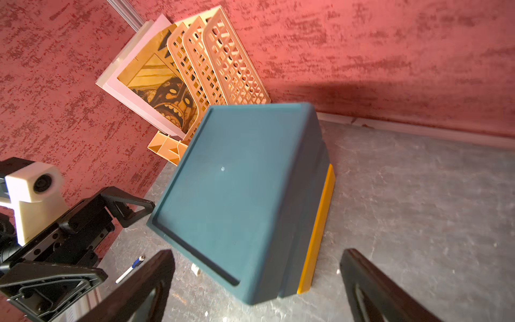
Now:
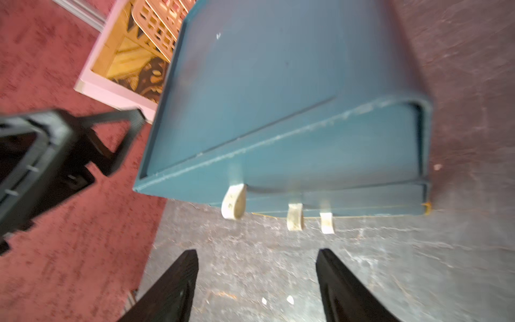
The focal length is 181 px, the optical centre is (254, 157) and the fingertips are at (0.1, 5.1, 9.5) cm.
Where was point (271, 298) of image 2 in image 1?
[212, 313]
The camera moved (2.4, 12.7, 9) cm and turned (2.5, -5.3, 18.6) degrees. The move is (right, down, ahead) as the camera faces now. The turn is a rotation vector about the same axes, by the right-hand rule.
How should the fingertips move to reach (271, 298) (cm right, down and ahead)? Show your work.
In image 1: (212, 313)
Lens distortion: small, but non-square pixels can throw off triangulation
Estimated depth ≈ 27.8 cm
Right of the camera ≈ 2.6 cm
Down from the camera ≈ 20.2 cm
Offset = (right, down, depth) - fingertips = (2.6, 20.2, 27.8) - (0.1, 5.1, 9.5) = (2.5, 15.1, 18.3) cm
Between the fingers? no
